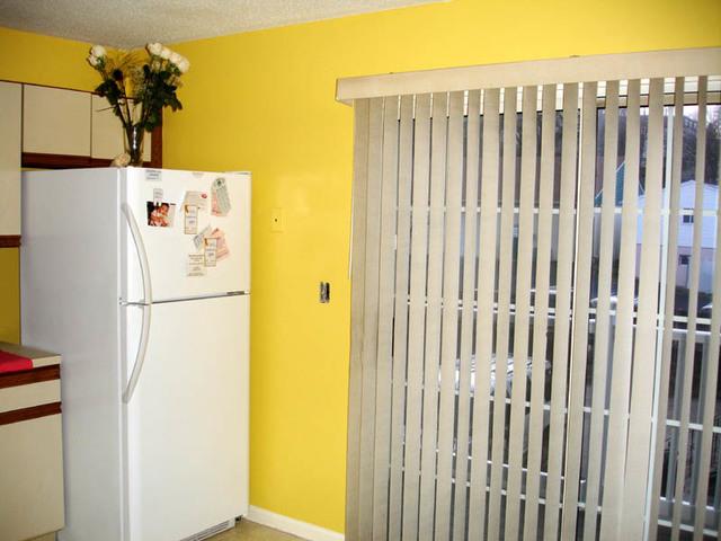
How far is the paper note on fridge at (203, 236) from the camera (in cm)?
318.9
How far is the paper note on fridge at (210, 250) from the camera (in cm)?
323.3
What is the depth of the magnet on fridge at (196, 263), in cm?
317.8
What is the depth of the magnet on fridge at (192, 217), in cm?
313.9
